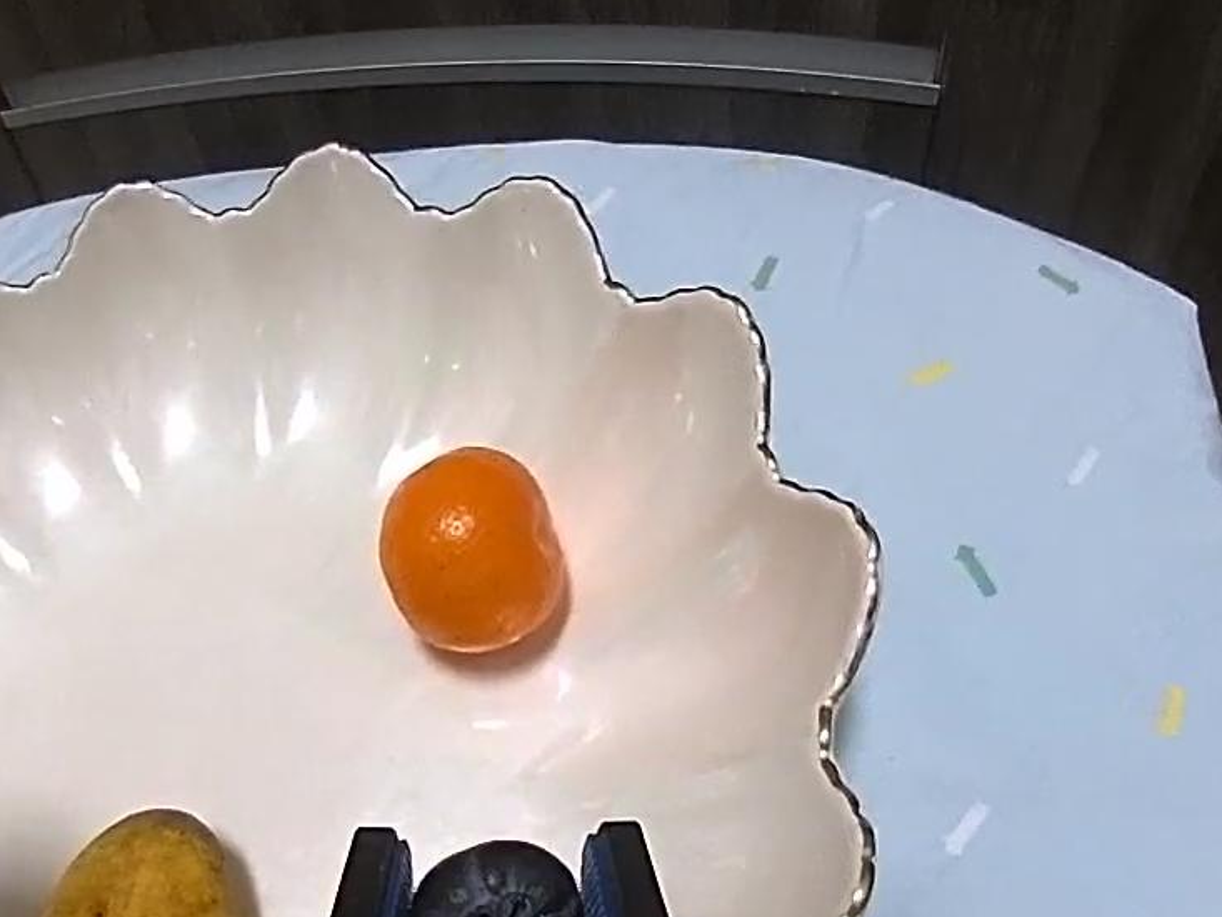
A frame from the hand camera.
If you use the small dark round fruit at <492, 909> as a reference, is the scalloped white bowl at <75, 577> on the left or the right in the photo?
left

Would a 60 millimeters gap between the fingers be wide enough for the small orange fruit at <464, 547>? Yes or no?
Yes.

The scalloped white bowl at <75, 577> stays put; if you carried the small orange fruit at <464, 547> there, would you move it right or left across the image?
left

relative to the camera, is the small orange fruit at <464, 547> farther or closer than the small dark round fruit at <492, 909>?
farther

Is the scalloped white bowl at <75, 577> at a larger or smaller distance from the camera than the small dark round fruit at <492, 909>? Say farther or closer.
farther

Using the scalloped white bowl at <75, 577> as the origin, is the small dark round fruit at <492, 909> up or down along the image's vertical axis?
down

